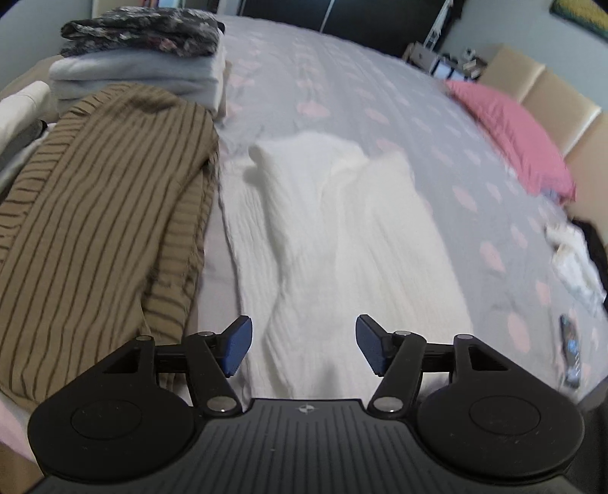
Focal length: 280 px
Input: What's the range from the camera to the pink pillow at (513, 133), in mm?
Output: That's 839 mm.
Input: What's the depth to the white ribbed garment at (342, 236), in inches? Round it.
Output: About 11 in from the camera.
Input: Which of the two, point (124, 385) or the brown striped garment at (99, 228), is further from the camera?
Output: The brown striped garment at (99, 228) is the farther one.
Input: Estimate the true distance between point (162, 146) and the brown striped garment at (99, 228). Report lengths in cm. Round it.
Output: Approximately 11 cm.
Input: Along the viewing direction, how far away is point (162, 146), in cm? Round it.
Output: Roughly 23 cm from the viewpoint.
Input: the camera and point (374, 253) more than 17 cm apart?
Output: Yes.
